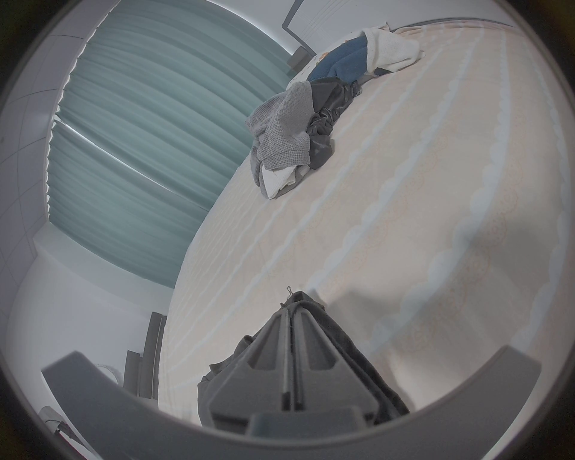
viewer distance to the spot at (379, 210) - 12.8 cm.
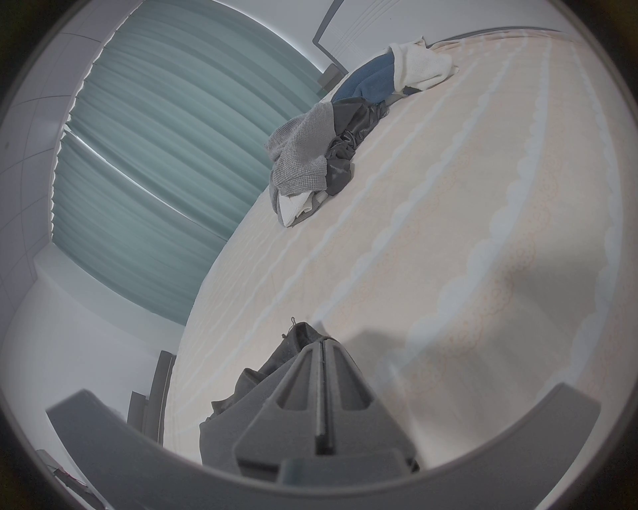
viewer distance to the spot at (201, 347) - 41.3 cm.
